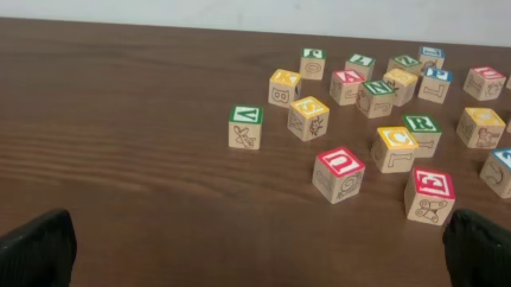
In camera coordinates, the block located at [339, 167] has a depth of 31.2 cm.
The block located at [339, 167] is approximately 4.4 cm in width.
